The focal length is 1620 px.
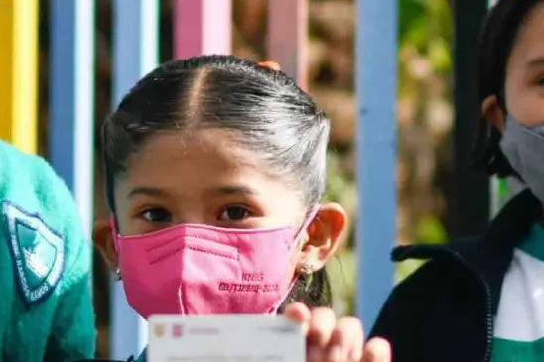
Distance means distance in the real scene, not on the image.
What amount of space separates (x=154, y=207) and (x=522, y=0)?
64 cm

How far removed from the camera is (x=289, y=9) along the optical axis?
9.66ft

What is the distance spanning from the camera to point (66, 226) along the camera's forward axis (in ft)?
7.83

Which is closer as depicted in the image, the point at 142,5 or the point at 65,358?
the point at 65,358

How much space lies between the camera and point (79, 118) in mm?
3322

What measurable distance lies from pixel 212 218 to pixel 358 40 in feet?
2.94

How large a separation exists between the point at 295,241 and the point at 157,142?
22 cm

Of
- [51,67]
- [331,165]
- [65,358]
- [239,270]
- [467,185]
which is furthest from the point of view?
[331,165]

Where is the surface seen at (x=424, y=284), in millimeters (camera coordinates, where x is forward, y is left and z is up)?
(2262, -212, -144)

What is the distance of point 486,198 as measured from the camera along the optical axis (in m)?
2.81

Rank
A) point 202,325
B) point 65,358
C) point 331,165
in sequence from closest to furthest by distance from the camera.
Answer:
1. point 202,325
2. point 65,358
3. point 331,165

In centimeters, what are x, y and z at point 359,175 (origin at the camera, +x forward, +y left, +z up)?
(282, -15, 1)

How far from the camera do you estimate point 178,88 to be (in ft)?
7.10

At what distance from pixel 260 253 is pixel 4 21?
159 centimetres

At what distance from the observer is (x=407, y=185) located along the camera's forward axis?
7.02m

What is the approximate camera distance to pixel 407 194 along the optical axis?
23.1 feet

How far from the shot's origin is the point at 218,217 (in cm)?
204

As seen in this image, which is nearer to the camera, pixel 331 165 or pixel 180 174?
pixel 180 174

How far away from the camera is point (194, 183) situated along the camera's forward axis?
204 cm

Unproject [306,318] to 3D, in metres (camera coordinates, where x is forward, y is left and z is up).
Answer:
(1.62, -0.03, -0.14)

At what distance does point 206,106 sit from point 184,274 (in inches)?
11.1

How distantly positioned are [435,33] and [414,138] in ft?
1.59
